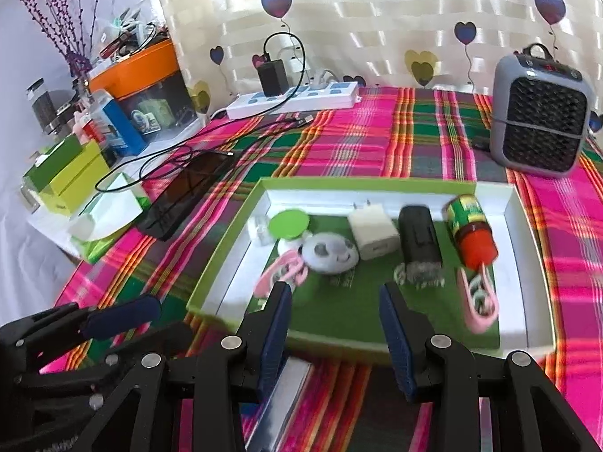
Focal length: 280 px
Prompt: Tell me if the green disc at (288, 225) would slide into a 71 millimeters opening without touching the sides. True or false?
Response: True

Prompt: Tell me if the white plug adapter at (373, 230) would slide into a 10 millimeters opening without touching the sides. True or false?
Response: False

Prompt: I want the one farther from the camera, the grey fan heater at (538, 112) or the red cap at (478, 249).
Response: The grey fan heater, it's more distant.

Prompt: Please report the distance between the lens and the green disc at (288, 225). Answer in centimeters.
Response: Depth: 21.3 centimeters.

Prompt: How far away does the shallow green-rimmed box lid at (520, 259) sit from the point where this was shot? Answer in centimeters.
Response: It's about 17.8 centimeters away.

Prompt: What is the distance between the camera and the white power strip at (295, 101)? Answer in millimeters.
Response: 444 millimeters from the camera.

